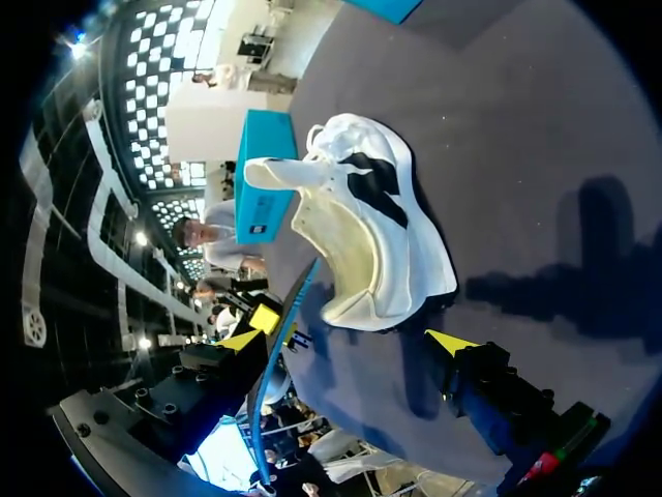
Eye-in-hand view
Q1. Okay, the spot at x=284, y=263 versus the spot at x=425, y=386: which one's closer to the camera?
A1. spot at x=425, y=386

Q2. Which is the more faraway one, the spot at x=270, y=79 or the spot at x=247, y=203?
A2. spot at x=270, y=79

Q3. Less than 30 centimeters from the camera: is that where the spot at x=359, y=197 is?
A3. Yes

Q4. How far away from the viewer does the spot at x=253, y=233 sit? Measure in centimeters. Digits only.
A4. 68.3

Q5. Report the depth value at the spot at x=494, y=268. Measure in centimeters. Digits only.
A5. 15.7

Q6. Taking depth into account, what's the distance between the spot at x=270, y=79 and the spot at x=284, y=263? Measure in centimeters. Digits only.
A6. 310.9

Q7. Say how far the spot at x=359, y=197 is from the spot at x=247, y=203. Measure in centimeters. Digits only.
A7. 45.3

